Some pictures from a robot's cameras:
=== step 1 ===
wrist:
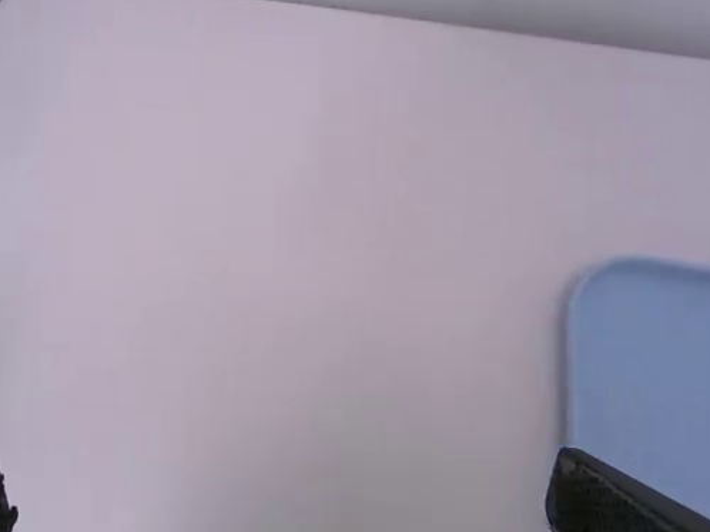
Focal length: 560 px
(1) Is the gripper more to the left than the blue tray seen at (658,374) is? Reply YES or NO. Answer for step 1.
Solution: YES
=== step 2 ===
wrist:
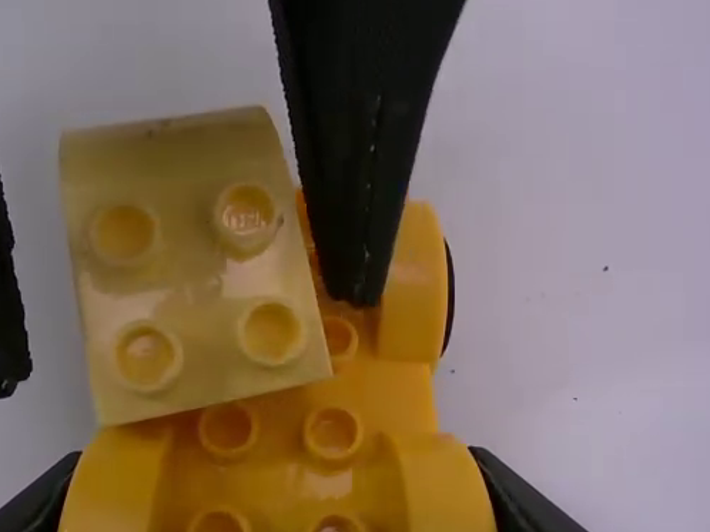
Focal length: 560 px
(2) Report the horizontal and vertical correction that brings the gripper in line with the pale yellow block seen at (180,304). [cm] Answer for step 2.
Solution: 1.3 centimeters to the left; 3.6 centimeters up
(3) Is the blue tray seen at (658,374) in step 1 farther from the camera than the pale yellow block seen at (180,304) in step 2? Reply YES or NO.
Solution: YES
